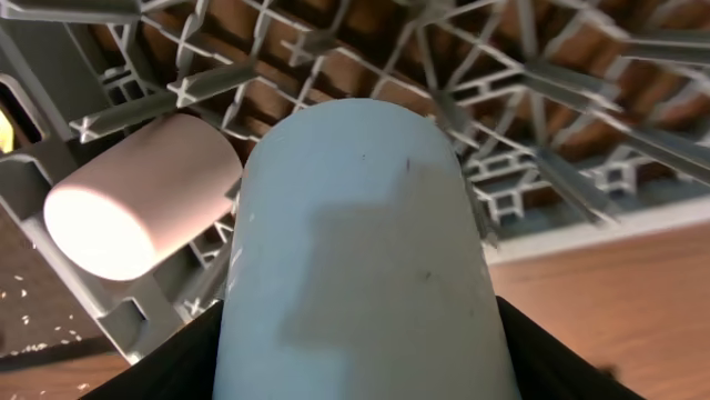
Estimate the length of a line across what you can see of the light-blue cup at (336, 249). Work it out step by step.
Physical size: about 6.1 cm
Endpoints: (232, 249), (482, 249)
Apparent size = 482 - 232 = 250 px
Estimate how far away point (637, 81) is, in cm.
20.6
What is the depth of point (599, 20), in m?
0.185
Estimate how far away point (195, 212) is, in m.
0.196
